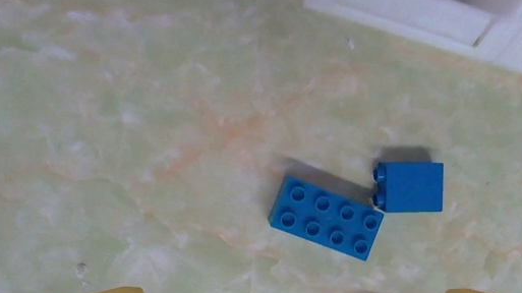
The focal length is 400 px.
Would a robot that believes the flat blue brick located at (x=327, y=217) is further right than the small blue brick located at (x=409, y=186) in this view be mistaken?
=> Yes
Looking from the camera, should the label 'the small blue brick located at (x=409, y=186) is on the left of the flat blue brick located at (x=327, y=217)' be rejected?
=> Yes
